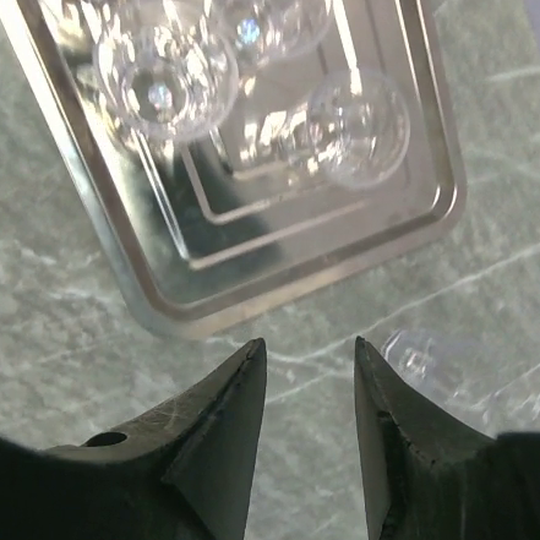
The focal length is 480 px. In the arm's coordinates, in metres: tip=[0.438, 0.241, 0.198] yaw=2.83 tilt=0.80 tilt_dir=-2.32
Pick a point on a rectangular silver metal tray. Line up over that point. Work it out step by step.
Rectangular silver metal tray: at (213, 241)
Where the gripper would land: (207, 277)
Error right in the image: about 0.005 m
Error up in the image: about 0.023 m
Image right, in the arm's axes = (cos(yaw), sin(yaw)) = (cos(2.83), sin(2.83)) = (-0.952, 0.307)
Image up, in the arm's axes = (-sin(yaw), cos(yaw)) = (-0.307, -0.952)
Move = error right * image right + error up * image up = 0.005 * (-0.952, 0.307) + 0.023 * (-0.307, -0.952) = (-0.012, -0.020) m
Goal = tip + move = (0.438, 0.241) + (-0.012, -0.020) = (0.426, 0.221) m
Length of the move = sqrt((-0.012)^2 + (-0.020)^2) = 0.023 m
Lined up to begin with (within 0.02 m)? 0.023 >= 0.02, so no
